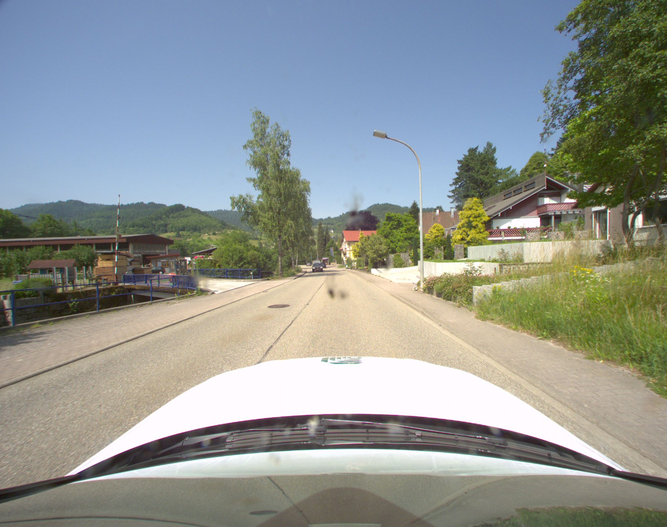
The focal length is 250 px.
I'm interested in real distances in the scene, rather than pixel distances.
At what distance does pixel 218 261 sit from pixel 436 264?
30120mm

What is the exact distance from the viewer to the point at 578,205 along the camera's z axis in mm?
12514

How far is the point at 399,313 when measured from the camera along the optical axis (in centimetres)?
744

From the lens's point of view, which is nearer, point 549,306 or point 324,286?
point 549,306

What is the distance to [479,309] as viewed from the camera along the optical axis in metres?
6.70

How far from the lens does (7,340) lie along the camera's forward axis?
6121mm

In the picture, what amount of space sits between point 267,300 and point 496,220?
30.8m

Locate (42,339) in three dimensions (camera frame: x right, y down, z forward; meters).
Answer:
(-7.07, 1.83, 5.96)

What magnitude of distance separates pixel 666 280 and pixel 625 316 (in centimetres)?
181

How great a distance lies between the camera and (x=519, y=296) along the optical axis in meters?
6.07

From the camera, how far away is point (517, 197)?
32.0 metres

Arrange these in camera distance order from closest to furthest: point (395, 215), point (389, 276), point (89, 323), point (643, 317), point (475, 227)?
point (643, 317), point (89, 323), point (389, 276), point (475, 227), point (395, 215)

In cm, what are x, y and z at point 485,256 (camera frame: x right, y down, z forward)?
(1336, -51, 2267)

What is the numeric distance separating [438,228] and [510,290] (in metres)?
40.8

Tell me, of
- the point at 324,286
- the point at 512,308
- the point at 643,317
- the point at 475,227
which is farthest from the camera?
the point at 475,227

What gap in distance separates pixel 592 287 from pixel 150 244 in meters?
88.6

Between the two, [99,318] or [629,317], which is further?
[99,318]

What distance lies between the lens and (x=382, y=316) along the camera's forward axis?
7138 mm

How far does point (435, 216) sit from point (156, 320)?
201 feet

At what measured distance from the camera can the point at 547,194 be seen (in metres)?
30.1

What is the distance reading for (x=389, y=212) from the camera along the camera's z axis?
39248 millimetres

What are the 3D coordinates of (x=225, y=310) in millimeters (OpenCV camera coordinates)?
(-4051, 1710, 8962)

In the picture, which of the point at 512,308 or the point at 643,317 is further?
the point at 512,308
